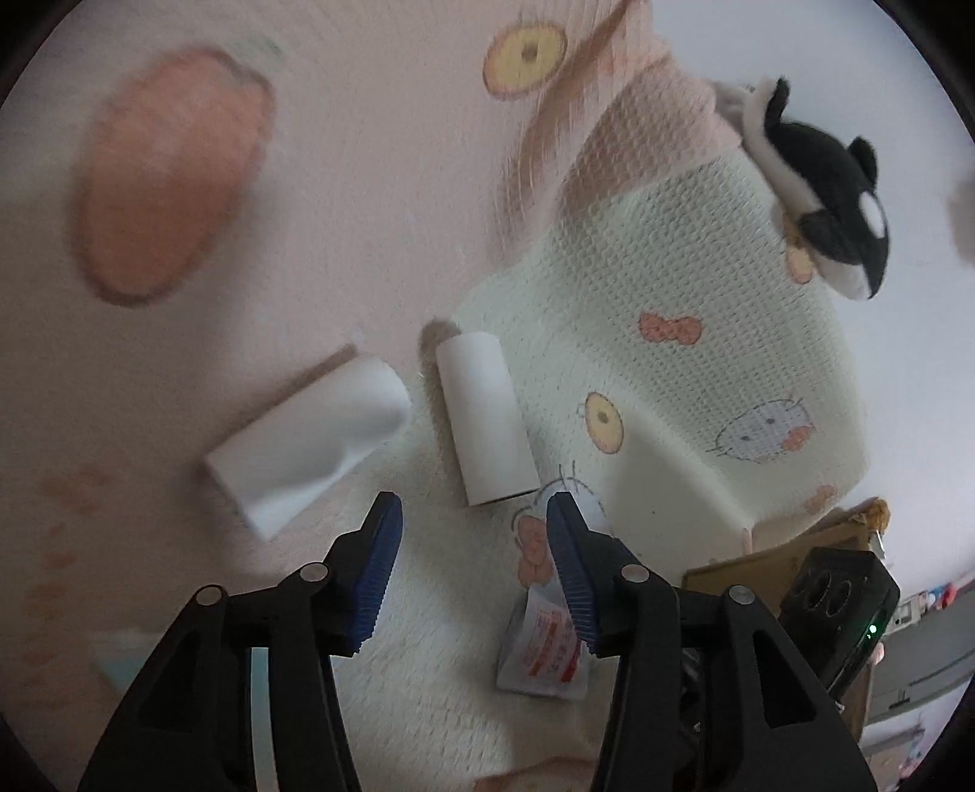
The brown cardboard box near [785, 554], compared to the flattened white tube near [311, 438], appears on the right side in the image.
Horizontal move in the image needed to bring the standing-length paper tube near [485, 420] to the brown cardboard box near [785, 554]: right.
Considering only the image's vertical axis, the way the brown cardboard box near [785, 554] lies from the standing-length paper tube near [485, 420] is down.
